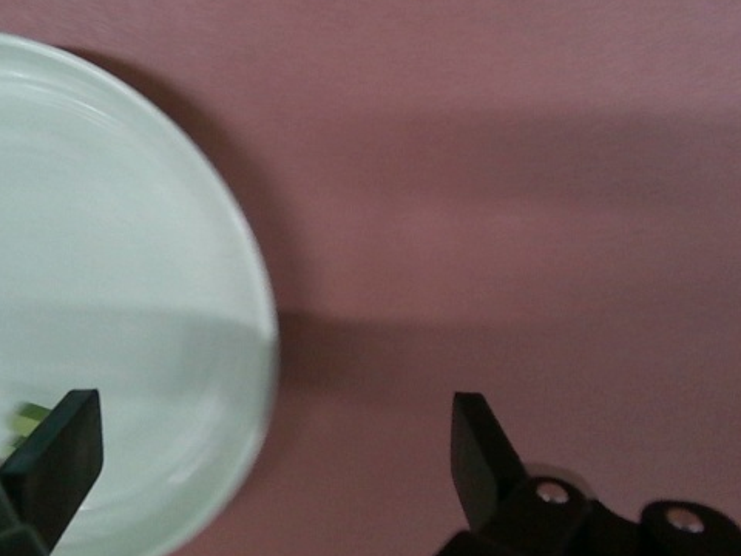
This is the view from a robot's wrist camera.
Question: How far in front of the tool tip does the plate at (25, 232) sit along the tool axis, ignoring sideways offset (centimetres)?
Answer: 5.3 cm from the fingertips.

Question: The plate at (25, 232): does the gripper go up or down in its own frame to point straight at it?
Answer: It's up.

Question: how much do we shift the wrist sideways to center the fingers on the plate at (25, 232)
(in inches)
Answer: About 3.7 in to the left, I think.

